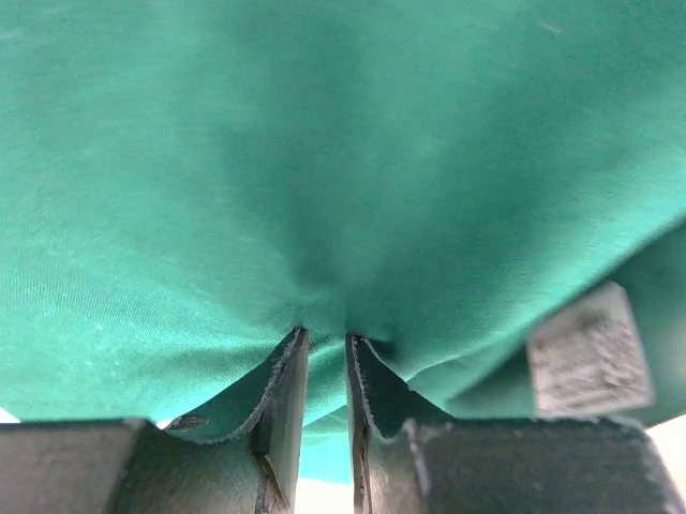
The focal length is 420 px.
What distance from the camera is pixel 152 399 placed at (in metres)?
0.184

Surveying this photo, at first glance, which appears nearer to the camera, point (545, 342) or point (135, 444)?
point (135, 444)

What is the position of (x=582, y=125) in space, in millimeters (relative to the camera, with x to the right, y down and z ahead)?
(46, -27, 82)

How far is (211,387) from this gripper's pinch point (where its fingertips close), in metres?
0.061

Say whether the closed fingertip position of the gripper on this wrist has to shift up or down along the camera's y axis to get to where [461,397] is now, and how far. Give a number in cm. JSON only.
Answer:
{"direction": "down", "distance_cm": 2.5}

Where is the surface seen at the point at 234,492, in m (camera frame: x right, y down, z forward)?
(-0.016, 0.031, 0.056)

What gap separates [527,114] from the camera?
81 mm

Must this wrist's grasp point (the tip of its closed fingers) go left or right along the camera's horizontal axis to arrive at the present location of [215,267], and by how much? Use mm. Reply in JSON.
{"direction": "left", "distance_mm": 30}

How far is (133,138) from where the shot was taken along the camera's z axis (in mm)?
90

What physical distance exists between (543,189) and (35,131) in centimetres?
10.9

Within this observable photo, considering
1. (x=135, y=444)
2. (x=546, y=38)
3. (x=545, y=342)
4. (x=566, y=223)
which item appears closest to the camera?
(x=135, y=444)

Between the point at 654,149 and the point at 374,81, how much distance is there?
58 millimetres

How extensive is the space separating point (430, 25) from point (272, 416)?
7.7 centimetres

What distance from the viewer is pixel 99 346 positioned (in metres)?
0.152

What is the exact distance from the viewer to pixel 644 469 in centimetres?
3.1

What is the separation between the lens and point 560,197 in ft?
0.306

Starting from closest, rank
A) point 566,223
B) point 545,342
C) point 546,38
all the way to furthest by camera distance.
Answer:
point 546,38 → point 566,223 → point 545,342

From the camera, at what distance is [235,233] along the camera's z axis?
0.360 feet

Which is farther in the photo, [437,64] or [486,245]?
[486,245]

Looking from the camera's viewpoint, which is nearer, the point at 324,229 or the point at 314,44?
the point at 314,44

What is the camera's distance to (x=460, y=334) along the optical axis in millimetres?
127

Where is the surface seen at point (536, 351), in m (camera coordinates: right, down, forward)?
(0.056, 0.027, 0.125)

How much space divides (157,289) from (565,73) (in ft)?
0.390

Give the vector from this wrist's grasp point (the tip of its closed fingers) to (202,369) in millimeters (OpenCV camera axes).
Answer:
(-49, 18, 14)

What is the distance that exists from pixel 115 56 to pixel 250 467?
2.97 inches

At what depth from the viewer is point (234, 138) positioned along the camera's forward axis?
0.294 feet
